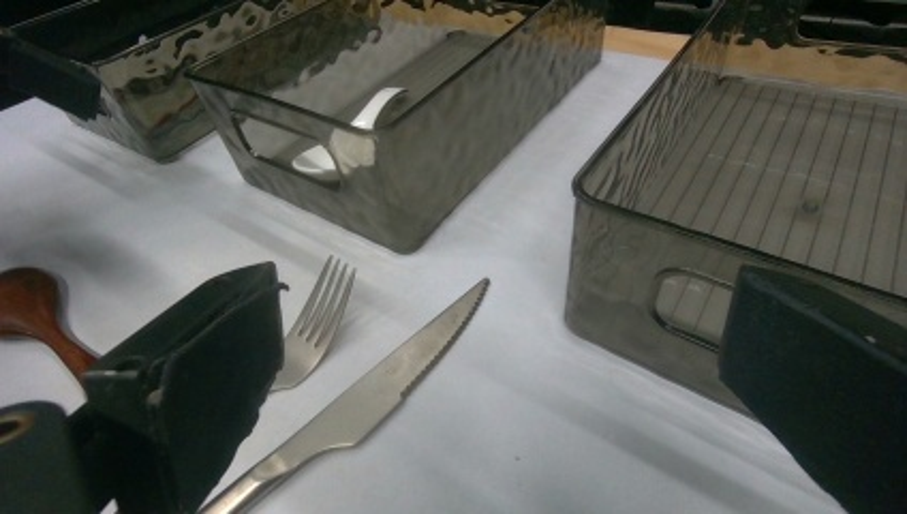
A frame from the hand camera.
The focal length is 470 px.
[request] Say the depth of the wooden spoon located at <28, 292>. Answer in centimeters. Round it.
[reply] 24cm
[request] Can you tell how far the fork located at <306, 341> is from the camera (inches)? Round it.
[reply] 8in
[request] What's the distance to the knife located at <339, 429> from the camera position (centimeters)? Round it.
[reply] 18cm
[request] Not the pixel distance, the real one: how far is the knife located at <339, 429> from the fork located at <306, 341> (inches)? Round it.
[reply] 2in
